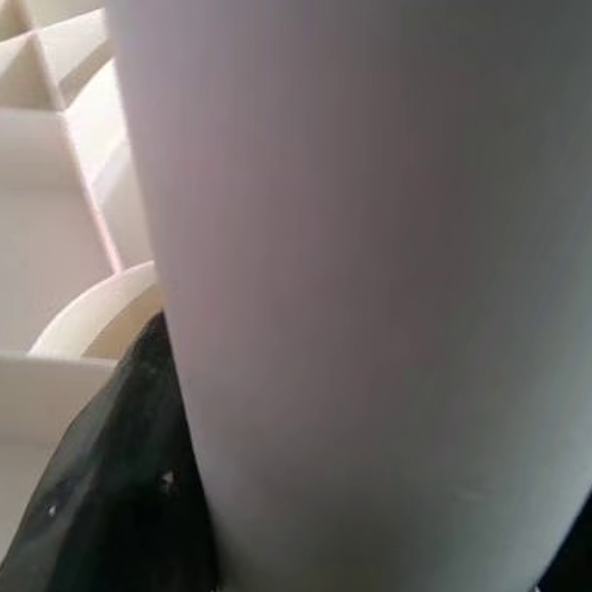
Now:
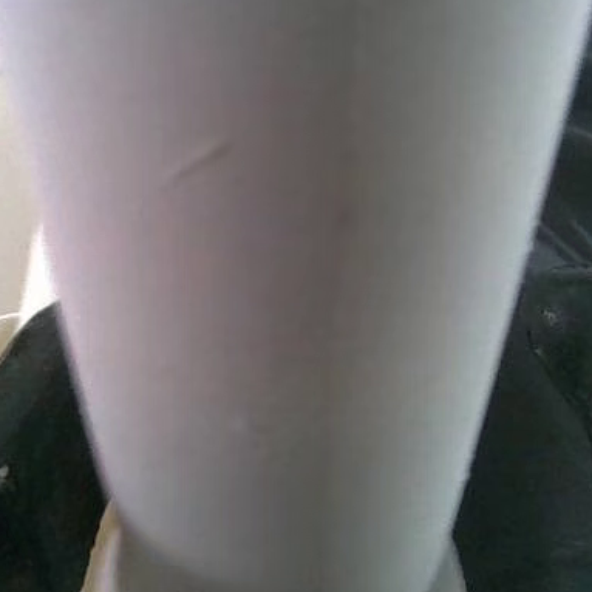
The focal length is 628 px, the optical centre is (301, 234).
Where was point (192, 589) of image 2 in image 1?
out of view
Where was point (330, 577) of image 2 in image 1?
out of view
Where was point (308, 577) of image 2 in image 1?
out of view
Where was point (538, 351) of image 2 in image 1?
on the gripper
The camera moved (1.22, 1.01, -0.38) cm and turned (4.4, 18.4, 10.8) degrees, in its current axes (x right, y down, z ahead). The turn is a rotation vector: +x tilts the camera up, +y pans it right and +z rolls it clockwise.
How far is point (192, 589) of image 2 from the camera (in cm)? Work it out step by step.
Match in image 1: out of view, so can't triangulate
Depth ≈ 6.6 cm
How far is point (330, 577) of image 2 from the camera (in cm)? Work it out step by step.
Match in image 1: out of view, so can't triangulate
Depth ≈ 6.2 cm
